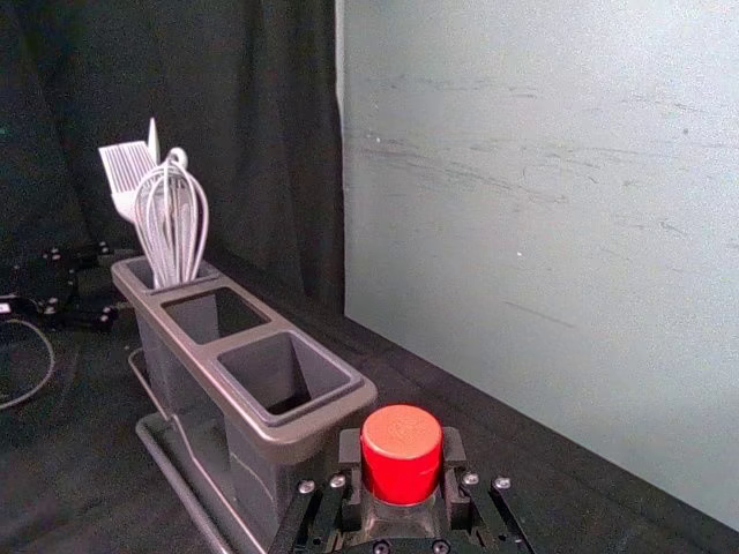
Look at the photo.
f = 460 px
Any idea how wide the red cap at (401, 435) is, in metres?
Best guess: 0.023 m.

